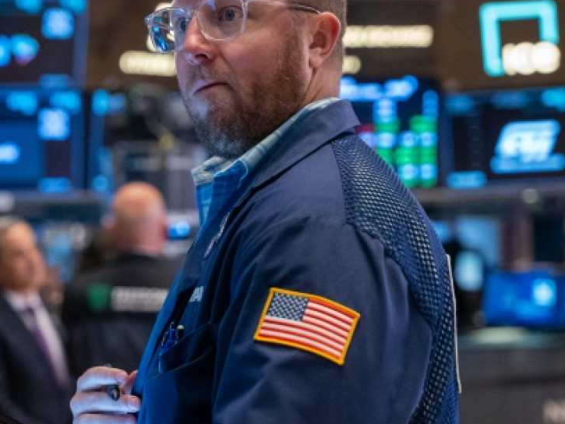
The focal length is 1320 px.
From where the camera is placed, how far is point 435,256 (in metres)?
1.77

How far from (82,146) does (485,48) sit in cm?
236

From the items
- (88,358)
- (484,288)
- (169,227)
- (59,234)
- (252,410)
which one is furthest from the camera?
(59,234)

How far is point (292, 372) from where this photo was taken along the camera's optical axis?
155 centimetres

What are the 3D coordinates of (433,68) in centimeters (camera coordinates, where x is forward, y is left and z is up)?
(767, -86, 82)

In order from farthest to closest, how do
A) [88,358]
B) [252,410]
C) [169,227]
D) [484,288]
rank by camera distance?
[484,288]
[169,227]
[88,358]
[252,410]

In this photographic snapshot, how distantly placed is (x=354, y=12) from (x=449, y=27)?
0.55m

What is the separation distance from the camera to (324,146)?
6.06 feet

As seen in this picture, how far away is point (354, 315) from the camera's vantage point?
1.59 metres

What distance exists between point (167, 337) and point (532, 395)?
6.45 meters

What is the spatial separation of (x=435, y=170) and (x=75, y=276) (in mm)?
2862

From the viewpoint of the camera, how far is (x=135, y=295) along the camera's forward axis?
499cm

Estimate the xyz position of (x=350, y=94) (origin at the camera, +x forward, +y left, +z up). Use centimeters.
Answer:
(760, -39, 67)

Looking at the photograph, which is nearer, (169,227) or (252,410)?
(252,410)

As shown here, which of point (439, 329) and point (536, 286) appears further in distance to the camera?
point (536, 286)

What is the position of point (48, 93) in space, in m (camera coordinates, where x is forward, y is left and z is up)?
(7.12, 1.26, 0.64)

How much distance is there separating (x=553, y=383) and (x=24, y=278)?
378cm

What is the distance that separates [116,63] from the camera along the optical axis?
720cm

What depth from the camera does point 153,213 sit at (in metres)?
5.15

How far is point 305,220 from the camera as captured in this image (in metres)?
1.66

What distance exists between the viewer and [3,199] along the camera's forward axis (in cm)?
707

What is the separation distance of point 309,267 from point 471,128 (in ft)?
20.3

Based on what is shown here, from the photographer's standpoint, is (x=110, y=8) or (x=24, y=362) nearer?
(x=24, y=362)
